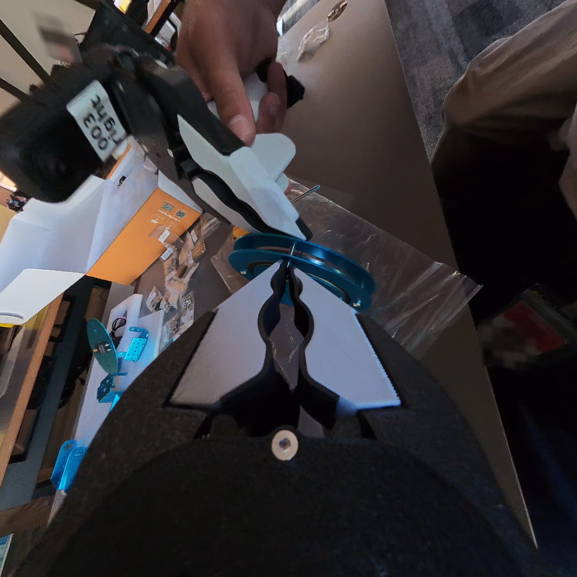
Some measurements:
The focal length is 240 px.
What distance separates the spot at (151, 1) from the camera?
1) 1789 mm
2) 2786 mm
1
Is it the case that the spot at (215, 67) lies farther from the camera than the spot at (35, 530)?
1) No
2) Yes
1
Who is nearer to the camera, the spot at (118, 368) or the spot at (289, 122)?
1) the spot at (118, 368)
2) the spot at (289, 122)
2
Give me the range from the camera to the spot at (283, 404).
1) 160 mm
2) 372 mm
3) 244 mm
3
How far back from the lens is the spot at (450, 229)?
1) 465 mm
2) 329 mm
2
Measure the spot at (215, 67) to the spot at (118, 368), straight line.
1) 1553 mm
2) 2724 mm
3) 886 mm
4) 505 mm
4
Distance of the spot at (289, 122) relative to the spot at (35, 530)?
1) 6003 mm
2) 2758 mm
2
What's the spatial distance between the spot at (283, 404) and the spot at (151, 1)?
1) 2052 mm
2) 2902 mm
2
